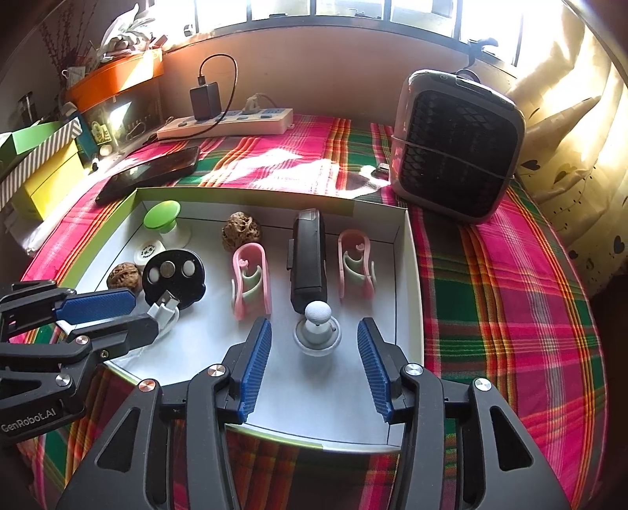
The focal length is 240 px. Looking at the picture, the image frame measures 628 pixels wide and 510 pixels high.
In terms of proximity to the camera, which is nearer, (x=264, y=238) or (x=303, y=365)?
(x=303, y=365)

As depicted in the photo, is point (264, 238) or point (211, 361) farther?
point (264, 238)

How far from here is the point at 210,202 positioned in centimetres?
17.9

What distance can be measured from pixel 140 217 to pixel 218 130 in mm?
219

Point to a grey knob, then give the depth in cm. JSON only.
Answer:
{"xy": [317, 330], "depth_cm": 11.7}

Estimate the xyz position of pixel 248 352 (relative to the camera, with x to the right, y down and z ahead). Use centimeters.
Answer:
(-2.5, 3.4, 8.6)

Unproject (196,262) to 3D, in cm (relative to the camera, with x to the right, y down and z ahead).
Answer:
(-7.4, -0.1, 14.4)

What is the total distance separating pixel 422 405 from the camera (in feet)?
0.188

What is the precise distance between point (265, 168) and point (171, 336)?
0.195 meters

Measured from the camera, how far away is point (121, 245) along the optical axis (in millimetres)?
172

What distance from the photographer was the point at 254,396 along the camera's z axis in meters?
0.077

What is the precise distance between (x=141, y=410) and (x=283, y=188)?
0.700 feet

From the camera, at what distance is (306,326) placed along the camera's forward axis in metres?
0.119

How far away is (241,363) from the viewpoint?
8.0 cm

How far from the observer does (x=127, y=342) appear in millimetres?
90

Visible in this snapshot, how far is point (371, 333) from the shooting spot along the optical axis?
0.330 ft

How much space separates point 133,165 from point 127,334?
1.147ft

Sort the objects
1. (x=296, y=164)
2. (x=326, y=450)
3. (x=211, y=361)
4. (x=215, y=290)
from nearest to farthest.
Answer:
(x=326, y=450) < (x=211, y=361) < (x=215, y=290) < (x=296, y=164)
